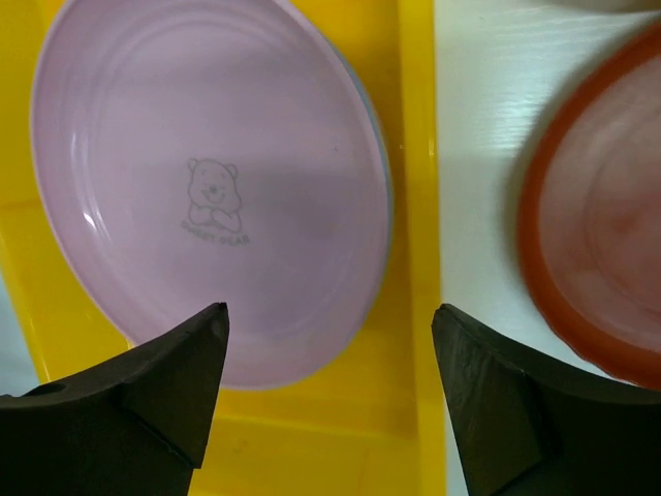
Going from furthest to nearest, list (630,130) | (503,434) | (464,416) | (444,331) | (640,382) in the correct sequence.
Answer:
(640,382), (630,130), (444,331), (464,416), (503,434)

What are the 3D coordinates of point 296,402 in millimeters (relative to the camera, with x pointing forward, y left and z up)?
(273, 28, -100)

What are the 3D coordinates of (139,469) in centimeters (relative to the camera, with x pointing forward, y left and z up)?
(8.1, 4.0, -4.3)

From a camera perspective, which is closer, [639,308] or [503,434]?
[503,434]

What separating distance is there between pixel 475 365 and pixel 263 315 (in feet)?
0.436

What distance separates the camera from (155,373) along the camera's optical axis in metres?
0.088

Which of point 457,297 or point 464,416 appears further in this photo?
point 457,297

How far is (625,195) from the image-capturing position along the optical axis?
186 mm

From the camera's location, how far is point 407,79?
147mm

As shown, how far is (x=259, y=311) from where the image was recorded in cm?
21.5

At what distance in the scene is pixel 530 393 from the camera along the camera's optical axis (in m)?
0.077

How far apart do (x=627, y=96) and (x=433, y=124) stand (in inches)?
3.79

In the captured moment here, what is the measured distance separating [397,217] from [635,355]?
5.45 inches

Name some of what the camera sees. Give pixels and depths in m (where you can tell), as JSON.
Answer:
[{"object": "bin", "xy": [413, 310]}, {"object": "pink plate", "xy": [207, 186], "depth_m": 0.197}]

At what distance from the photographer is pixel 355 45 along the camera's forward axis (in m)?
0.199

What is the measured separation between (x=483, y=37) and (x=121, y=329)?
0.789 ft

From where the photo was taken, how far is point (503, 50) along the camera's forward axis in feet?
0.602

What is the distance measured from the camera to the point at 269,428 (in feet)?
0.933
